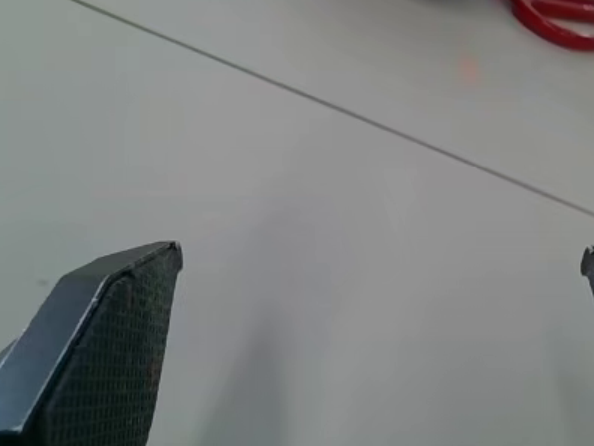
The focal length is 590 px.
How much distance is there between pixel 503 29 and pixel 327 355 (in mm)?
284

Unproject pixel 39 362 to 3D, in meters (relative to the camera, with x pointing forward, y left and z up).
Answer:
(0.063, 0.027, -0.015)

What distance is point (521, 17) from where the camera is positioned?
0.371 meters

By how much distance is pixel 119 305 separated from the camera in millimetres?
75

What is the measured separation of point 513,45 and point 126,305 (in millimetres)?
334

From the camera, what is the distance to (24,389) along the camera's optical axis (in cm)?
6.0

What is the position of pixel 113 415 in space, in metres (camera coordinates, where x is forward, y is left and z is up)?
(0.072, 0.022, -0.023)

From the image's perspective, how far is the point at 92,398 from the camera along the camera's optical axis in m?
0.067

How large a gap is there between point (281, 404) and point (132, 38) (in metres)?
0.166

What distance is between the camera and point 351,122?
0.246 m

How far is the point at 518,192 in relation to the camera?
0.813ft

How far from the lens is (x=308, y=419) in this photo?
0.146 meters

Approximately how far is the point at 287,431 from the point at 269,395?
0.010 meters

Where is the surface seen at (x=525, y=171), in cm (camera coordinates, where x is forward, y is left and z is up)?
(25.9, -10.2, 2.3)

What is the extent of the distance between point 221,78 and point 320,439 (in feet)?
0.501

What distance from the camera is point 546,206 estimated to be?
0.809 feet

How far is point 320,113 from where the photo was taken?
24.5cm
